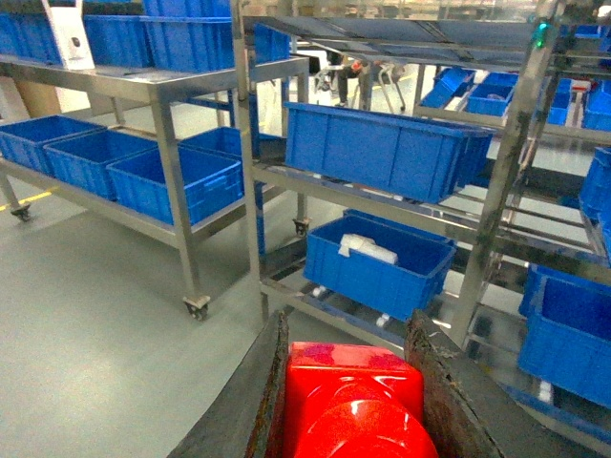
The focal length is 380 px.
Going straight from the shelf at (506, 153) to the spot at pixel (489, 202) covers 102 millimetres.
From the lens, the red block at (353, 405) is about 74 millimetres away.
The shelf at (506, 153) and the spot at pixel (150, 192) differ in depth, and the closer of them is the shelf at (506, 153).
